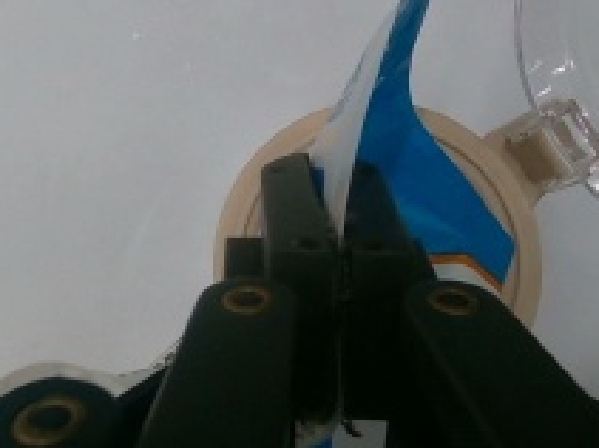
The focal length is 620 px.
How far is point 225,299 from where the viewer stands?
0.262 ft

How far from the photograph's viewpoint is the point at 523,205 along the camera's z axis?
150mm

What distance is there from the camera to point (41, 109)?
0.24 m

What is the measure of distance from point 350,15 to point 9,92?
0.453 ft

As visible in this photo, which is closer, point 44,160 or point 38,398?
point 38,398

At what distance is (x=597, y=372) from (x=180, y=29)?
0.703ft

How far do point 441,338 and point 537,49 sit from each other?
8.1 centimetres

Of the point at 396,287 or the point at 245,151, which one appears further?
the point at 245,151

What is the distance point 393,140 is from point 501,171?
0.03 m

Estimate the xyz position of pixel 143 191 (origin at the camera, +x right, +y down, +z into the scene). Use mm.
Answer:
(-61, -13, 237)

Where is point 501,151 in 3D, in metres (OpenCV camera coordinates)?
(0.049, -0.018, 0.153)

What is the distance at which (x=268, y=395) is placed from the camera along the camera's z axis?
62mm

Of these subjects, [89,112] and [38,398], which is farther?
[89,112]

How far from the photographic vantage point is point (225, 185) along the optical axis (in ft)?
0.79

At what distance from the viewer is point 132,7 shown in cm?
24.1

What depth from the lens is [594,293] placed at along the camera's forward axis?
250mm

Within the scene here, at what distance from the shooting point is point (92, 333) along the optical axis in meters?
0.23
